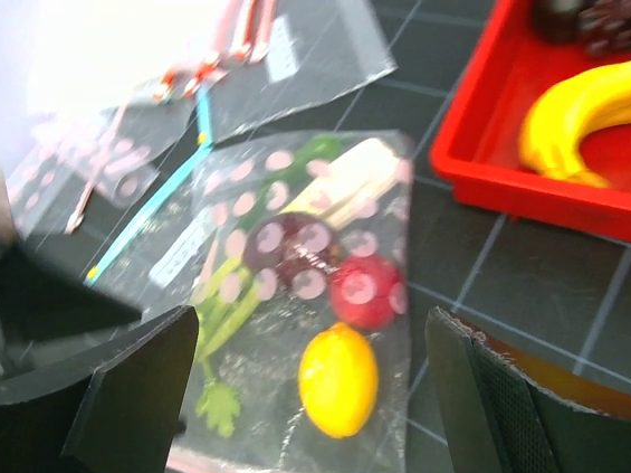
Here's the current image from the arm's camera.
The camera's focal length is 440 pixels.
(1) If you rotated this photo by 180 degrees, would the yellow lemon be the lower of the two, compared with the red round toy fruit @ (367, 293)?
Solution: no
(2) Which is safer from a crop that removes the top part of the photo, the red round toy fruit @ (367, 293) or the yellow lemon?
Solution: the yellow lemon
(3) Which direction, left or right, in the camera's frame, would you tell someone to slide the gripper so it sits level with the red round toy fruit @ (367, 293) side to side?
Solution: right
